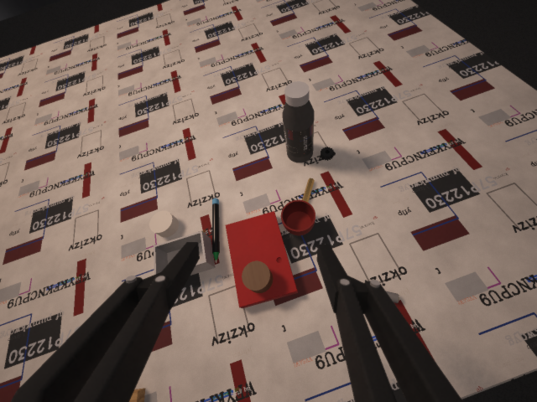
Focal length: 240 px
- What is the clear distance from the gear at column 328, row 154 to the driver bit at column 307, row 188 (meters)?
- 0.04 m
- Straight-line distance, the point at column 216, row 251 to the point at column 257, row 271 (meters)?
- 0.08 m
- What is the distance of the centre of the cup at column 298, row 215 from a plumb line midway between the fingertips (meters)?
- 0.09 m
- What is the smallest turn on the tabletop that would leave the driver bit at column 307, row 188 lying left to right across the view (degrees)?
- 71 deg
